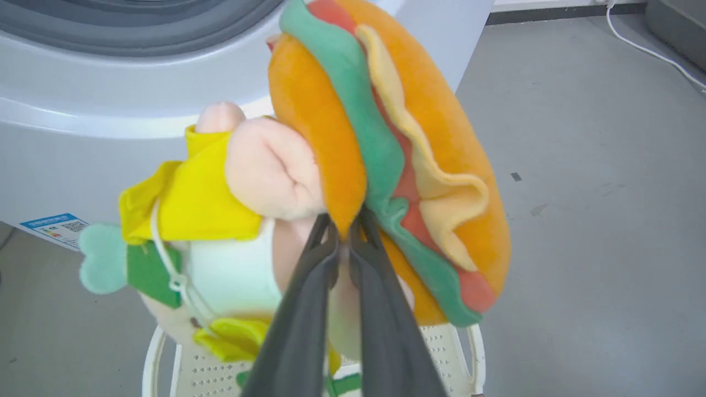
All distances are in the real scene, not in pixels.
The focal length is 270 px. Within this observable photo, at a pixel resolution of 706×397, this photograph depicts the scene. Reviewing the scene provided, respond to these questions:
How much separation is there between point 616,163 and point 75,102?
3.056 ft

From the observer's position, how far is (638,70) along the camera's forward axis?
76.9cm

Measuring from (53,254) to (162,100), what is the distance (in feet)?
1.442

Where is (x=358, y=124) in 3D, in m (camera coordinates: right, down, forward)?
(0.002, -0.023, 0.091)

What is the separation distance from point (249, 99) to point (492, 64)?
2.424 feet

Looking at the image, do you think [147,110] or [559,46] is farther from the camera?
[559,46]

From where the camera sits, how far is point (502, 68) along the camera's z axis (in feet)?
2.464

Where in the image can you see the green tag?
(146,265)

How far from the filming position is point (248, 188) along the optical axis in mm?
98

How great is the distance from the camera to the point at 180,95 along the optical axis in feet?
0.903

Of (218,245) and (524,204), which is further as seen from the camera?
(524,204)

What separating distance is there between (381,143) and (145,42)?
0.845 feet

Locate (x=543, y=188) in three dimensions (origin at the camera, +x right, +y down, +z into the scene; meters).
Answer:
(0.397, -0.008, 0.551)

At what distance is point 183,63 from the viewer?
250mm

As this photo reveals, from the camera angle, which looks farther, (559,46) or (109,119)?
(559,46)

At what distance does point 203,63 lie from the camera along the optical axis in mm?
255

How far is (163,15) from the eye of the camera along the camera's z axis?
0.775 feet

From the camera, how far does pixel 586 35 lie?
2.801 ft
